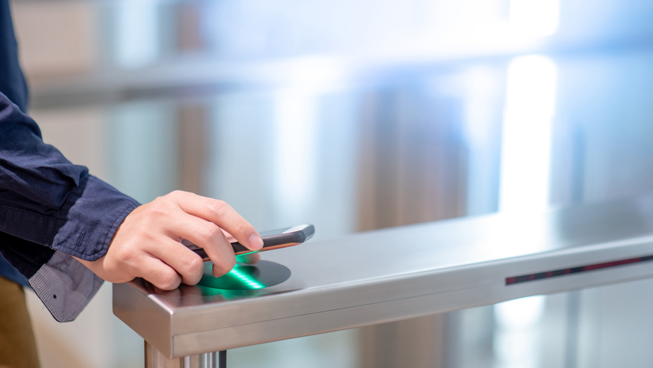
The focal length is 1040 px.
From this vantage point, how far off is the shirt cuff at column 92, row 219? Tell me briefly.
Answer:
About 1130 millimeters from the camera.
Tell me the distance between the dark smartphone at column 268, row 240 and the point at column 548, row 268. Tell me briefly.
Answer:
I get 286 millimeters.
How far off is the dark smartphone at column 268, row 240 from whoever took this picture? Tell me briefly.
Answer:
It's roughly 1020 millimeters from the lens.
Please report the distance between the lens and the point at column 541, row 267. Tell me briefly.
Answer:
Depth: 1052 millimeters.
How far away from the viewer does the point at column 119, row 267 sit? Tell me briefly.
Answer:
The camera is 1064 millimeters from the point at column 119, row 267.
